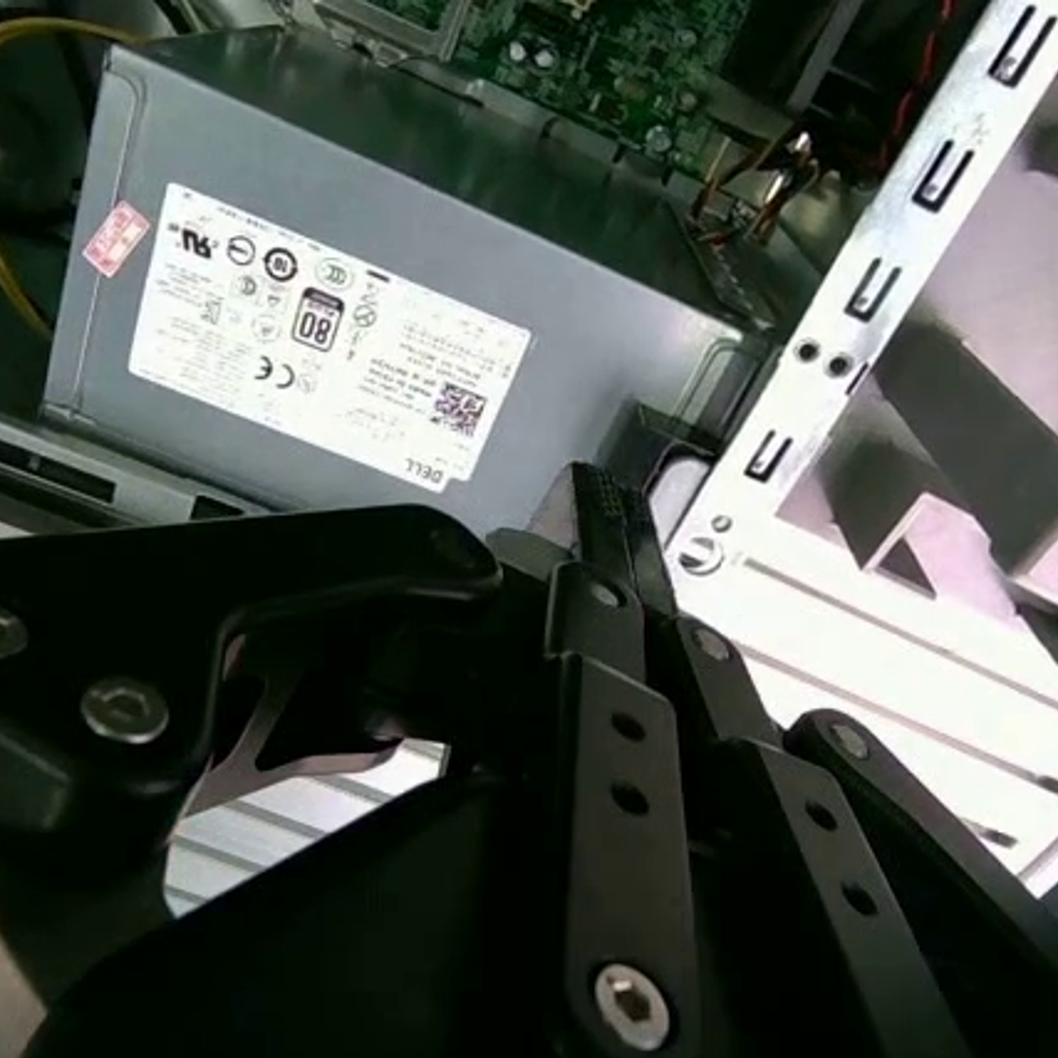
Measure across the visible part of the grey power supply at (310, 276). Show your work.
Actual span ≈ 12.9 cm
Edge pixels: (84, 190), (679, 416)
Span in the image = √((679 - 84)² + (416 - 190)²) = 636 px
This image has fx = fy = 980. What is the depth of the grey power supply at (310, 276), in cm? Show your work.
Distance from the camera = focal length · actual span / span in the image = 980 · 12.9 / 636 = 19.9 cm
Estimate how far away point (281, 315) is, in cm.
20.5
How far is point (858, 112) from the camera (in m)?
0.18
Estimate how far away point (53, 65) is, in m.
0.32
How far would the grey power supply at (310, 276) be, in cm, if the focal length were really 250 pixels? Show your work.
Distance from the camera = focal length · actual span / span in the image = 250 · 12.9 / 636 = 5.1 cm
